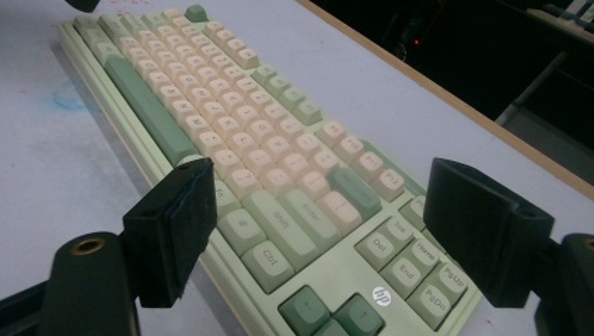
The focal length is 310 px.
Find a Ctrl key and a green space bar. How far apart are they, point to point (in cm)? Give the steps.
Ctrl key: pixel (266, 263), depth ≈ 14.9 cm
Green space bar: pixel (170, 137), depth ≈ 19.1 cm
Difference across the image ≈ 9.2 cm
Depth difference = 19.1 − 14.9 = 4.2 cm
Distance = √(difference across the image² + depth difference²) = √(9.2² + 4.2²) = 10.1 cm
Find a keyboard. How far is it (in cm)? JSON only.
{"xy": [327, 262], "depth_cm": 16.4}
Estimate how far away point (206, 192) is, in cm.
9.0
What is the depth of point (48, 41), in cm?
27.0
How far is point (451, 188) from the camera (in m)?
0.088
